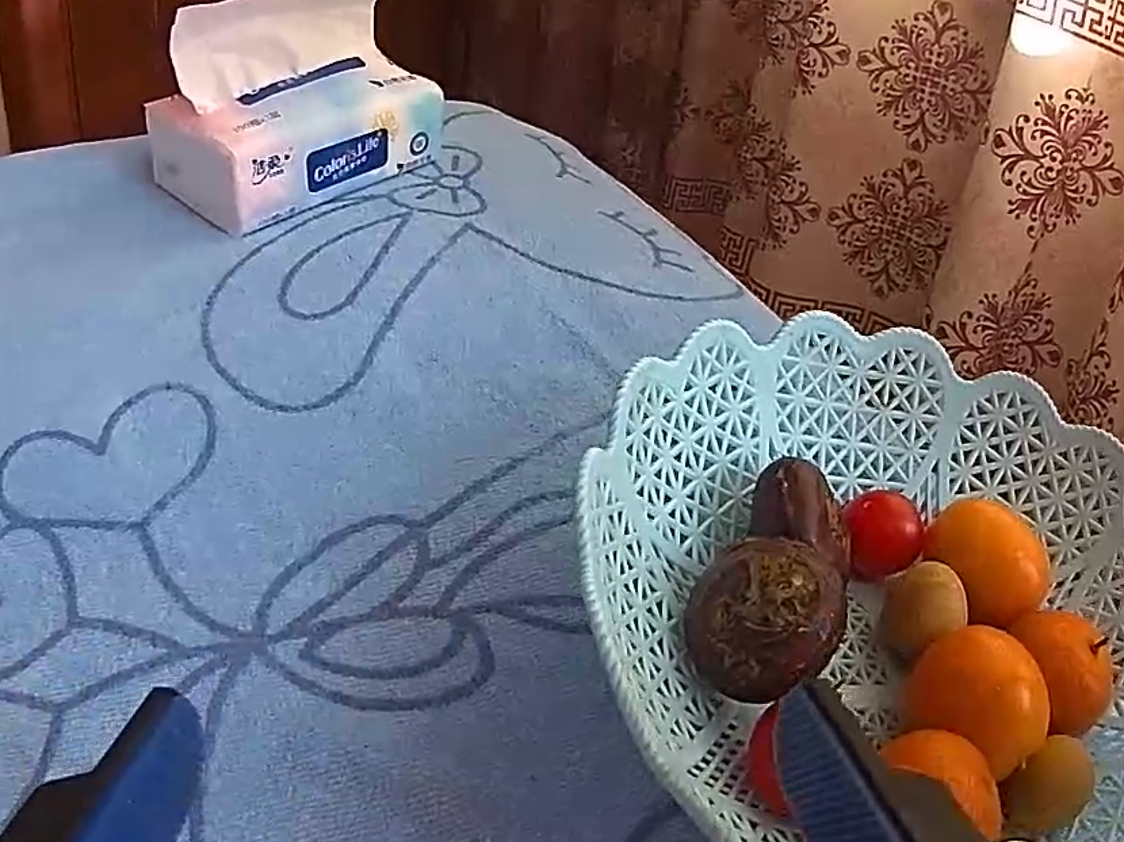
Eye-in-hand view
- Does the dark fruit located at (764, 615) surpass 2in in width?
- no
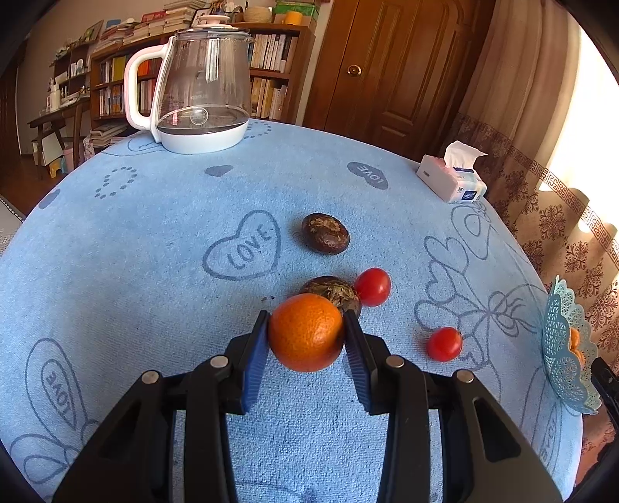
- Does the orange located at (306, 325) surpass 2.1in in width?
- no
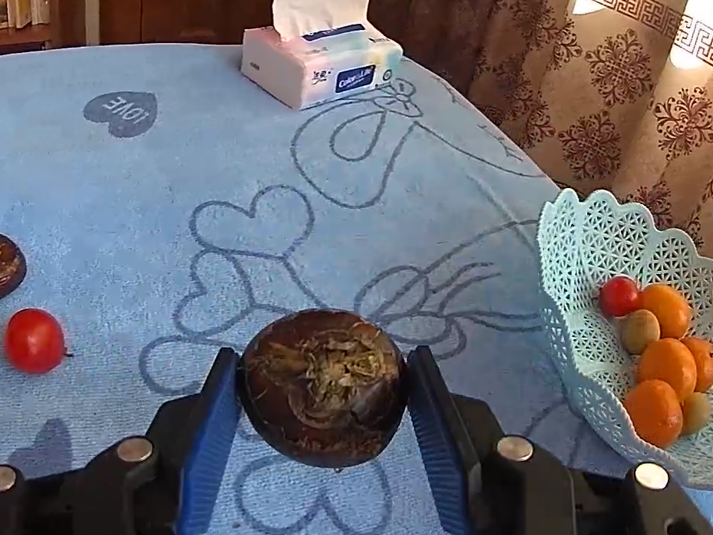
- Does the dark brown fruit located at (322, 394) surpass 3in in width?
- no
